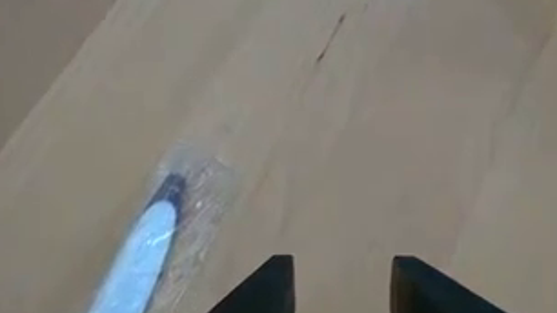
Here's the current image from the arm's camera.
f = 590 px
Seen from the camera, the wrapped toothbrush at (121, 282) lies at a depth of 6.8 in.
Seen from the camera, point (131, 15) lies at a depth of 8.2 in.
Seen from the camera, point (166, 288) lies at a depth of 6.8 in.
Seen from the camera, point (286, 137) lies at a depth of 7.5 in.
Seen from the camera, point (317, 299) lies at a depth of 6.7 in.
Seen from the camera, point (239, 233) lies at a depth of 7.0 in.
